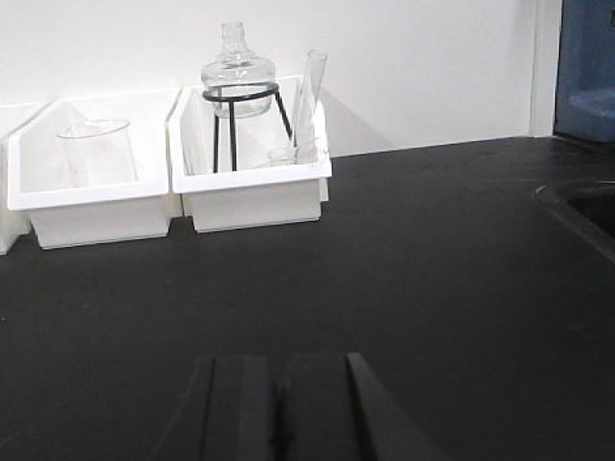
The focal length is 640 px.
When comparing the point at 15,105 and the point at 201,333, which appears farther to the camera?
the point at 15,105

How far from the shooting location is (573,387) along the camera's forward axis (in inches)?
15.74

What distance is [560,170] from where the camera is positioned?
0.741m

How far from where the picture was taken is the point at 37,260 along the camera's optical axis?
0.625 metres

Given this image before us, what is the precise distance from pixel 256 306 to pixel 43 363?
16.2 centimetres

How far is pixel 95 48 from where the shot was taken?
2.552 feet

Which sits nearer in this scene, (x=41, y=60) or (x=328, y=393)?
(x=328, y=393)

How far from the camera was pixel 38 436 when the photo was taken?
1.269 ft

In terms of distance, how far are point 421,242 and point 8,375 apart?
361mm

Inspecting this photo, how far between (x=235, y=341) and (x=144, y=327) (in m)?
0.078

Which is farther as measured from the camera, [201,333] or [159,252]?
[159,252]

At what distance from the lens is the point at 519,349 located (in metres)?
0.439

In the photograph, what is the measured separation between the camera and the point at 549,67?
0.828m

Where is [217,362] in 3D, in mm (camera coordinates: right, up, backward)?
(-15, -22, -109)

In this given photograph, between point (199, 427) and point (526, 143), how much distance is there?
0.816m

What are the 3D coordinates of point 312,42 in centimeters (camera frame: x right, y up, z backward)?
(0.6, 23.3, -80.0)

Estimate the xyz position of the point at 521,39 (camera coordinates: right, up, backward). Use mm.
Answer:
(266, 238, -822)

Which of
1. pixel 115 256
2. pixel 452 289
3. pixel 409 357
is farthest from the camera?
pixel 115 256

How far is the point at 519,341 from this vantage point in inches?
17.59

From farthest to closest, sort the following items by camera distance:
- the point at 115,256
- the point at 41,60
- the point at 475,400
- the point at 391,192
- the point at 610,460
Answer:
the point at 41,60, the point at 391,192, the point at 115,256, the point at 475,400, the point at 610,460

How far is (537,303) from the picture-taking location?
0.490 m

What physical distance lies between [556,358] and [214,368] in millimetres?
372

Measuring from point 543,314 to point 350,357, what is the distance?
0.401 meters
